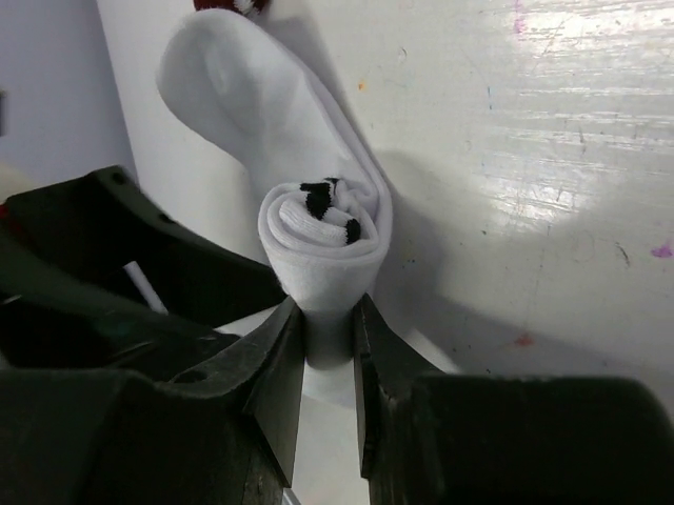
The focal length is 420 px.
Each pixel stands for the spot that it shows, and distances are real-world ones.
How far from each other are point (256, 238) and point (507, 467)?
0.784 ft

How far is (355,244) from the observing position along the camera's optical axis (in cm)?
11.9

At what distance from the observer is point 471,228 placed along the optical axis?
11.4 centimetres

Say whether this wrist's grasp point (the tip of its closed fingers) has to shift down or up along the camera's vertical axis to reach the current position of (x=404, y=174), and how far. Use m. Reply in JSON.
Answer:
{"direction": "up", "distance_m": 0.042}

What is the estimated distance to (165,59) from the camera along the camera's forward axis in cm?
16.5

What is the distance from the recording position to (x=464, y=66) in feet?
0.334

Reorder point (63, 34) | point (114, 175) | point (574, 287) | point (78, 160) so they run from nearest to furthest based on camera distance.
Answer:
point (574, 287)
point (114, 175)
point (63, 34)
point (78, 160)

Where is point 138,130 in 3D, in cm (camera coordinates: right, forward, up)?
(-25.1, 49.8, 14.5)

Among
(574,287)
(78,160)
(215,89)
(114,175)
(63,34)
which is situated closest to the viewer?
(574,287)

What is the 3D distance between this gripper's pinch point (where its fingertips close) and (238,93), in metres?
0.090

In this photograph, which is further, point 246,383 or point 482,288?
point 482,288

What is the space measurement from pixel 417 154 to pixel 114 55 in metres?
0.531

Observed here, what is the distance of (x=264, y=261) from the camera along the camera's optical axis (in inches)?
10.10

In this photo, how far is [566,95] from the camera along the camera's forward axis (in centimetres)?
8.4

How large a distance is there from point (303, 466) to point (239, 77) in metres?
0.141

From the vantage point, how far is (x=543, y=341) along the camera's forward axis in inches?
4.07

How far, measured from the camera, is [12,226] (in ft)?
0.567

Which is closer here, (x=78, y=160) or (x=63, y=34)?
(x=63, y=34)

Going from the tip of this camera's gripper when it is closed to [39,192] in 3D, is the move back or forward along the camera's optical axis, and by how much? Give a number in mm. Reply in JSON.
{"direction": "forward", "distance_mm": 38}

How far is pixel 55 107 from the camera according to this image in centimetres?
54.3

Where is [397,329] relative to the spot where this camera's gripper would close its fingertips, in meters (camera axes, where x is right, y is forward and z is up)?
(0.025, 0.006, -0.011)

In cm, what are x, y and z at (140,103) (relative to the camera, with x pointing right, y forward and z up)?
(-22.1, 44.4, 15.9)

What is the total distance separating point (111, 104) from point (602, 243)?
65.5 centimetres

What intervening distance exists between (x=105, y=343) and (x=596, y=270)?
0.160 m

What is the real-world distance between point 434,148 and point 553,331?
5.7 centimetres

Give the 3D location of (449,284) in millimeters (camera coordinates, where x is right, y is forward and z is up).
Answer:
(32, 126, -10)

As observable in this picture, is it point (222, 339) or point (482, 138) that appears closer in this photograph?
point (482, 138)
